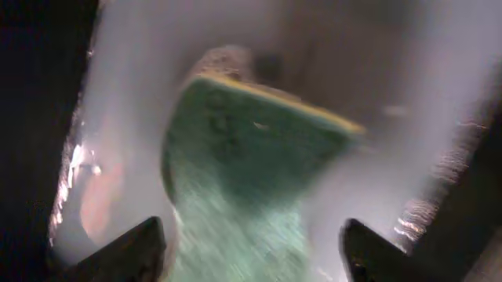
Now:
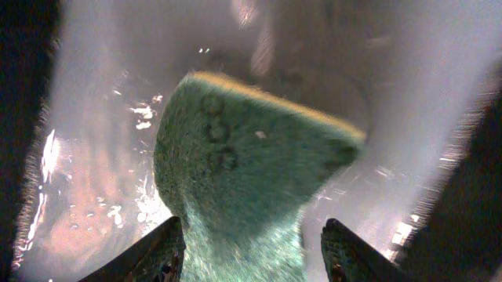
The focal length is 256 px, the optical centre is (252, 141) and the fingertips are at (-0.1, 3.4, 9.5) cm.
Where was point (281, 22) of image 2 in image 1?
[288, 18]
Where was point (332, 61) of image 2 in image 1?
[336, 55]
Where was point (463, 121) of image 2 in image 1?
[464, 123]
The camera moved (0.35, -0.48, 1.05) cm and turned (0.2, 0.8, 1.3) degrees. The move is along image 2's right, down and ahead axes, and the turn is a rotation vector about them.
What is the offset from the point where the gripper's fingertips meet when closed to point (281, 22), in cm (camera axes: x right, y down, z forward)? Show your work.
Match in image 1: (288, 18)
Lens distortion: small
With the camera's turn undone = (288, 18) rotated by (-0.2, -0.8, -1.3) degrees = (282, 19)
Parallax in y = 19 - 22 = -3 px, too small to triangulate
Estimated depth ≈ 9.8 cm
Right of the camera = (x - centre x) * depth / focal length = (281 - 252) * 9.8 / 256 = 1.1 cm
Down from the camera = (y - centre y) * depth / focal length = (22 - 141) * 9.8 / 256 = -4.6 cm
From the fingertips = (right, down, depth) - fingertips = (1.1, -4.6, 9.8) - (-0.1, 3.4, 9.5) = (1.2, -8.0, 0.3) cm
Is that point where the fingertips would close? no
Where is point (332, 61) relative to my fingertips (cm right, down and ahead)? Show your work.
Match in image 1: (336, 55)
Lens distortion: small
With the camera's turn undone = (336, 55) rotated by (-0.2, -0.8, -1.3) degrees = (330, 55)
Parallax in y = 55 - 61 = -6 px, too small to triangulate
Estimated depth ≈ 10.2 cm
Right of the camera = (x - centre x) * depth / focal length = (332 - 252) * 10.2 / 256 = 3.2 cm
Down from the camera = (y - centre y) * depth / focal length = (61 - 141) * 10.2 / 256 = -3.2 cm
From the fingertips = (right, down, depth) - fingertips = (3.2, -3.2, 10.2) - (-0.1, 3.4, 9.5) = (3.3, -6.6, 0.7) cm
Is that point where the fingertips would close? no
